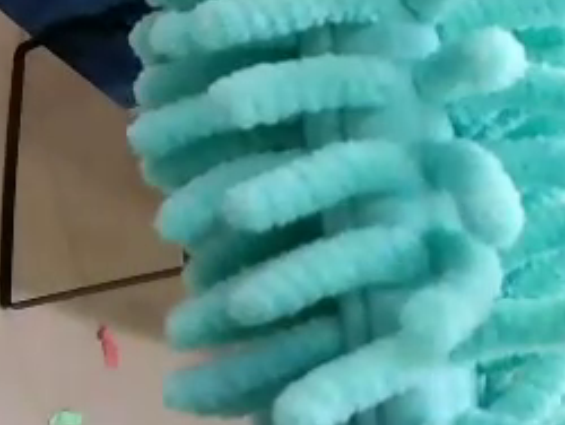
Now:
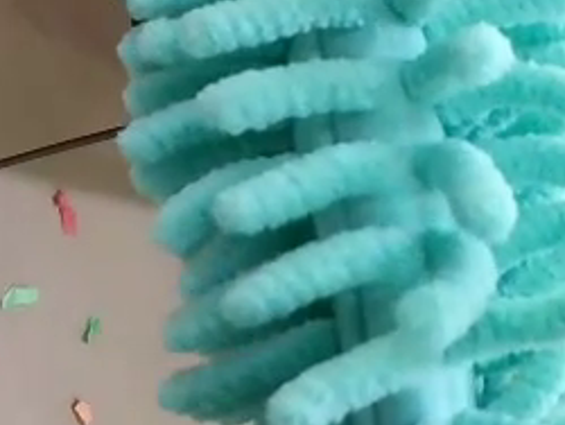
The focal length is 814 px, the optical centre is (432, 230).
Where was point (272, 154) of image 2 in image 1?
moved
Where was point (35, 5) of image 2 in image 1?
[83, 155]
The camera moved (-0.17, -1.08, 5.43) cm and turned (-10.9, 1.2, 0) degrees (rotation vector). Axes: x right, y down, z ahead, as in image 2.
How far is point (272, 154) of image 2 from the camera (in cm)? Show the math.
Match in image 1: it moved, so can't triangulate
Depth by eye ≈ 10.1 cm
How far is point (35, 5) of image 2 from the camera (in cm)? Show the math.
Match in image 1: (83, 155)
Lens distortion: too large to triangulate
Depth by eye ≈ 56.2 cm
